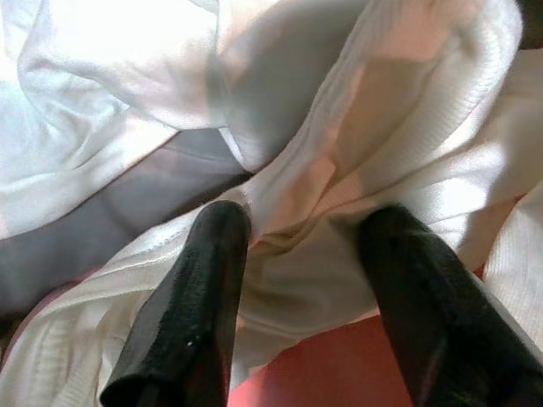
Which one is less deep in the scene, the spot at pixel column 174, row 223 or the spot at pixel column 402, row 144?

the spot at pixel column 402, row 144

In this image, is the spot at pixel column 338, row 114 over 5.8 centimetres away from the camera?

yes

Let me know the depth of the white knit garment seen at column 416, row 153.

about 8.6 centimetres

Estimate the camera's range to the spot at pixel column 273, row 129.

about 13.7 centimetres

